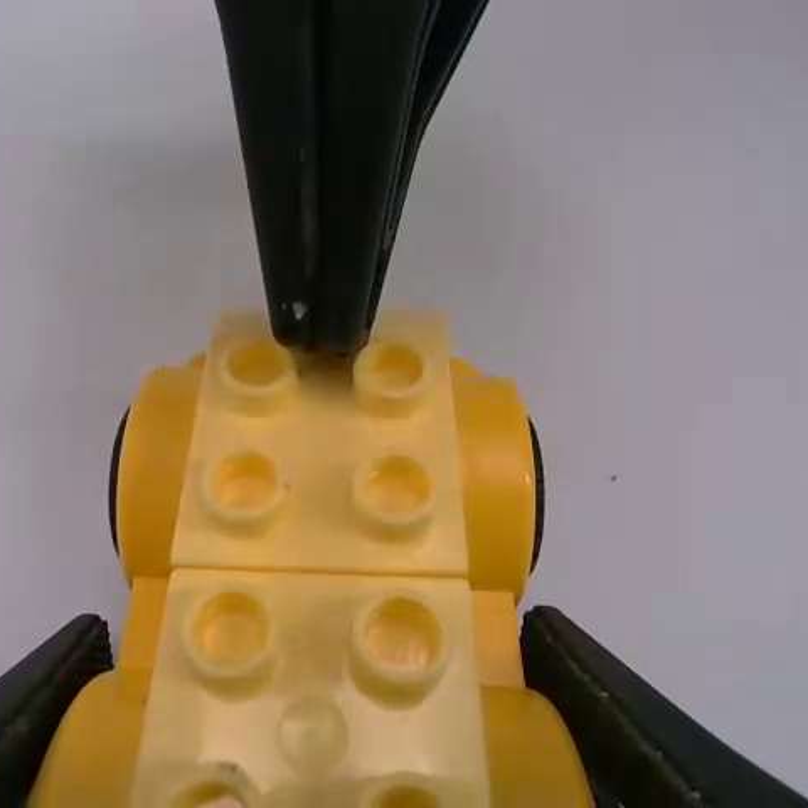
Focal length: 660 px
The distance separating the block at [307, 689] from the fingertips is 0.03 m.
